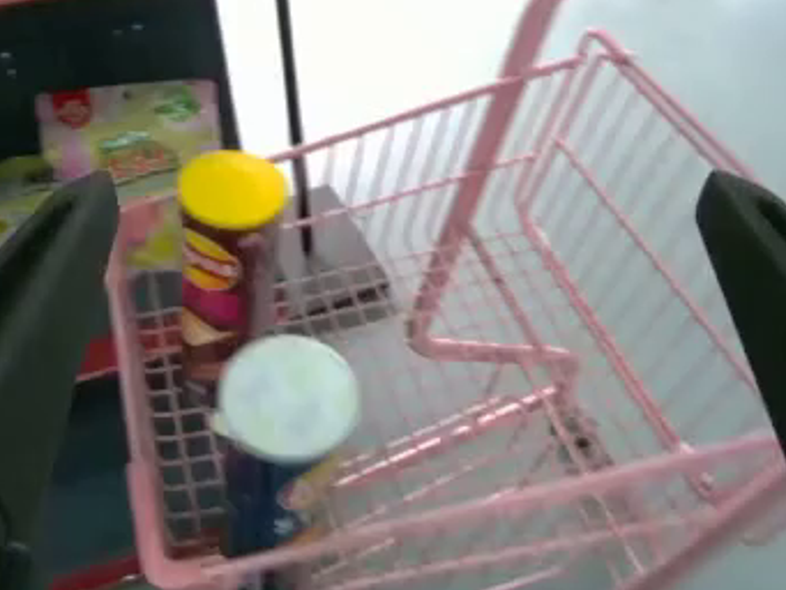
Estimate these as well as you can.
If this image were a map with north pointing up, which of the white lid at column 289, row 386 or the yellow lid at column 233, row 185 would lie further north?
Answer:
the yellow lid
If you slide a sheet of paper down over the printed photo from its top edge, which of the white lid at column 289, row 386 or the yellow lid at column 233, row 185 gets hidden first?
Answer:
the yellow lid
